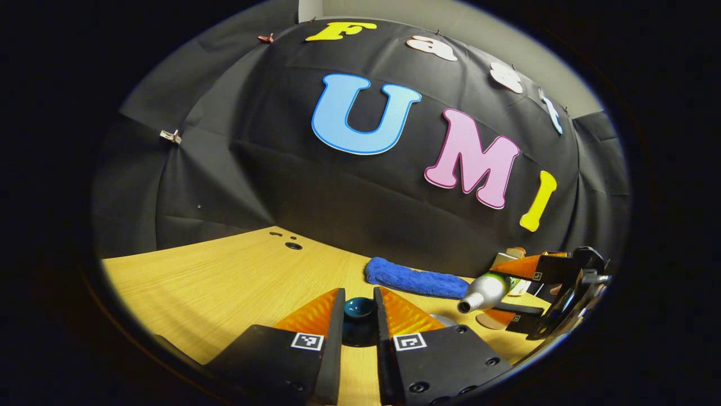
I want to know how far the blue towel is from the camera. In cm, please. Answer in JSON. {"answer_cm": 44.1}
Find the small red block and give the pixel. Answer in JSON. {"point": null}
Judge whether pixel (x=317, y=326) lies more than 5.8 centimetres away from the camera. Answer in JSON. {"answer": true}
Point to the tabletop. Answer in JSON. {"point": [225, 282]}
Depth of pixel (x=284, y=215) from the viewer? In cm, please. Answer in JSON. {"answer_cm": 61.9}
